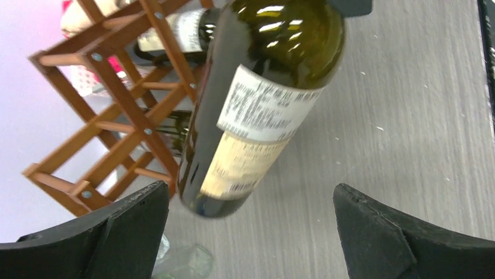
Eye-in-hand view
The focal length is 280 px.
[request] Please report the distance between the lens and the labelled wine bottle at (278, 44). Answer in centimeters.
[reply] Relative to the camera, the labelled wine bottle at (278, 44) sits at a depth of 13.6 centimeters.
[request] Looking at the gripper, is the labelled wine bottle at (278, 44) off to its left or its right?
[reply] Relative to the gripper, the labelled wine bottle at (278, 44) is on the right.
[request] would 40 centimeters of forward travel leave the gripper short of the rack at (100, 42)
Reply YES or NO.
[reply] NO
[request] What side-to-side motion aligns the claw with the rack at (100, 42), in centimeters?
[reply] Laterally, the rack at (100, 42) lies away from the gripper tips by 16.4 centimeters to the left.
